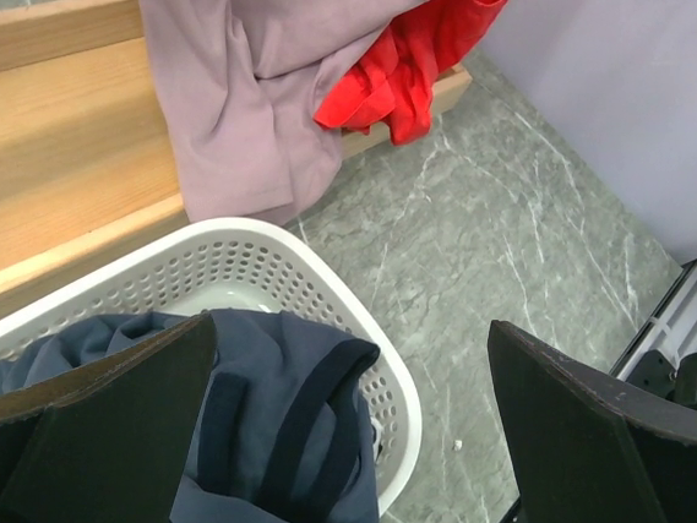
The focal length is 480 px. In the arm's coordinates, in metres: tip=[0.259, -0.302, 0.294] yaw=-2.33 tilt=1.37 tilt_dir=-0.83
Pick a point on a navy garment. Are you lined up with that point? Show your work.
Navy garment: at (277, 489)
Going straight down, the gripper lands at: (275, 412)
Offset right in the image ≈ 0.005 m
Offset up in the image ≈ -0.039 m
Image right, in the arm's axes = (cos(yaw), sin(yaw)) = (cos(-2.33), sin(-2.33)) = (-0.688, -0.725)
Image up, in the arm's axes = (-sin(yaw), cos(yaw)) = (0.725, -0.688)
Move = offset right × image right + offset up × image up = 0.005 × (-0.688, -0.725) + (-0.039) × (0.725, -0.688) = (-0.032, 0.023) m
New position = tip + move = (0.259, -0.302) + (-0.032, 0.023) = (0.227, -0.279) m
Length of the move = √((-0.032)² + 0.023²) = 0.039 m
Lined up (within 0.02 m)? 0.039 ≥ 0.02, so no
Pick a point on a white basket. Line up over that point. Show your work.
White basket: at (222, 262)
Going straight down, the gripper lands at: (275, 412)
Offset right in the image ≈ -0.042 m
Offset up in the image ≈ 0.133 m
Image right, in the arm's axes = (cos(yaw), sin(yaw)) = (cos(-2.33), sin(-2.33)) = (-0.688, -0.725)
Image up, in the arm's axes = (-sin(yaw), cos(yaw)) = (0.725, -0.688)
Move = offset right × image right + offset up × image up = -0.042 × (-0.688, -0.725) + 0.133 × (0.725, -0.688) = (0.125, -0.061) m
New position = tip + move = (0.259, -0.302) + (0.125, -0.061) = (0.384, -0.363) m
Length of the move = √(0.125² + (-0.061)²) = 0.139 m
Lined up before the move (within 0.02 m)? 0.139 ≥ 0.02, so no
